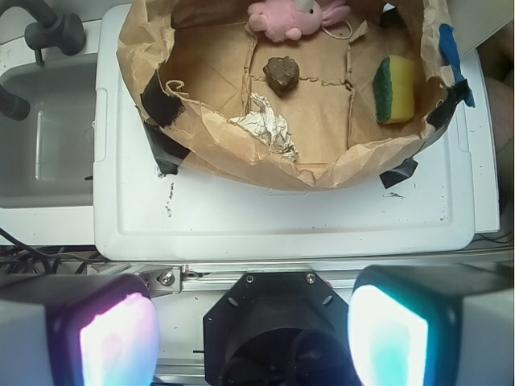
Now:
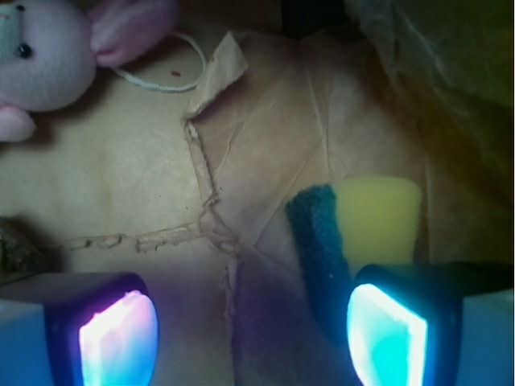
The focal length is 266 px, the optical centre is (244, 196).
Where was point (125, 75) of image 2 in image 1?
[325, 30]
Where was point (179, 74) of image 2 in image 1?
[342, 34]
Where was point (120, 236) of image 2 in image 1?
[317, 79]
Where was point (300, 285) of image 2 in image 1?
[374, 109]
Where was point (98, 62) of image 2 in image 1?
[322, 23]
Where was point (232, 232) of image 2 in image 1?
[353, 84]
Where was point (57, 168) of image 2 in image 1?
[299, 54]
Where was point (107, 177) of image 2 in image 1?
[315, 60]
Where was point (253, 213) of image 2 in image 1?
[361, 80]
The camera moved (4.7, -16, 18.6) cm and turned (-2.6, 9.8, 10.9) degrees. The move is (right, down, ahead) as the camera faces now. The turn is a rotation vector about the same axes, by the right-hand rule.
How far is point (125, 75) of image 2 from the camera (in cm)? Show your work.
Same point in image 1: (325, 30)
Lens distortion: too large to triangulate
Depth by eye ≈ 9.3 cm
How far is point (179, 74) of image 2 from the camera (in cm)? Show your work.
Same point in image 1: (342, 34)
Lens distortion: too large to triangulate
Depth by eye ≈ 9.8 cm
